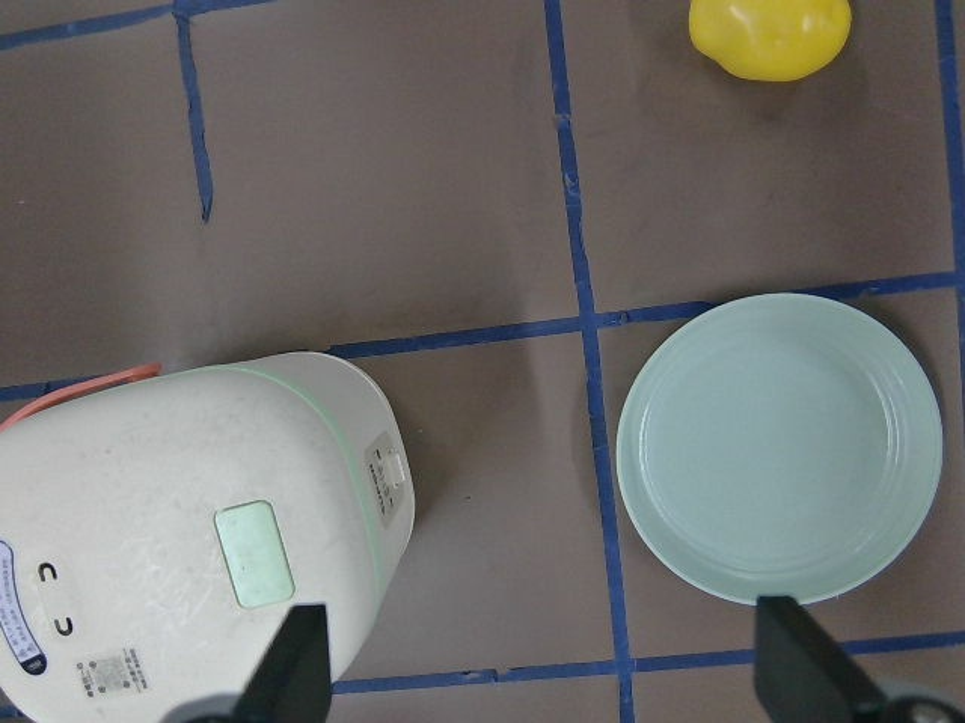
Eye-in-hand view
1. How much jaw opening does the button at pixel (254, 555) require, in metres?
0.026 m.
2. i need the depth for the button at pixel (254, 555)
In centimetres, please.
30.0 cm.
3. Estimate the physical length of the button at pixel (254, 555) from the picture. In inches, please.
1.8 in.
